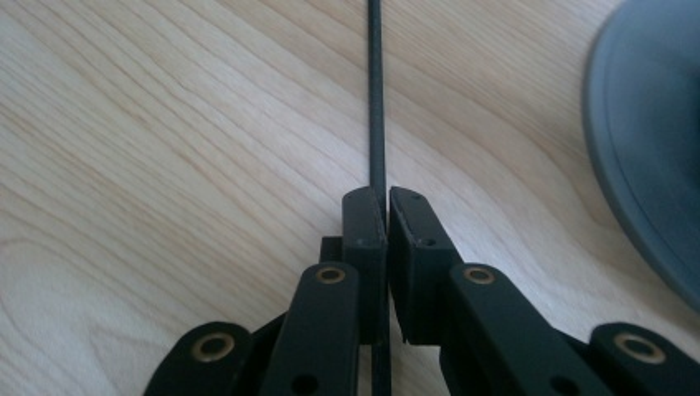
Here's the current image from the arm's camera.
Prompt: how far away is pixel column 319, row 207 from the camera in this shot
a. 7 in
b. 5 in
Response: b

Prompt: So how far is the rod at column 377, row 99 from pixel column 167, row 200?
a. 12 in
b. 3 in
c. 6 in
d. 24 in
Response: b

Prompt: What's the z-distance of the rod at column 377, row 99 from the camera?
a. 5 in
b. 10 in
Response: a

Prompt: In this image, is pixel column 311, row 235 over 3 in away from the camera?
a. No
b. Yes
Response: b

